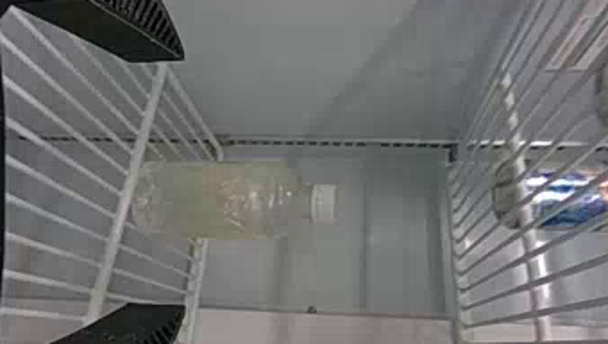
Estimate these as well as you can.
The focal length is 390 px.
Q1. How far into the scene is point (224,181), counting from the camera? Report lengths in centimeters. Reply in plain English.
A1. Roughly 28.9 cm from the viewpoint.

Q2. Could you figure out which of point (599,330) and point (601,43) is farther away? Reply in plain English.
A2. It would be point (599,330).

Q3. How much further from the lens than point (431,2) is point (362,192)? Report lengths in centimeters. Reply in plain English.
A3. My estimate is 20.4 cm.

Q4. What distance is point (551,70) from the camera at? Report lengths in centimeters. Reply in plain English.
A4. About 31.3 cm.

Q5. Measure how far point (469,76) and point (362,192) are from each other. Report lengths in centimeters. Reply in plain English.
A5. The distance is about 19.0 cm.

Q6. Report the depth value at point (469,76). Report lengths in centimeters. Reply in plain English.
A6. Close to 33.0 cm.

Q7. Distance between point (551,70) and point (599,330) please
Report lengths in centimeters. Reply in plain English.
A7. Straight line: 26.0 cm.

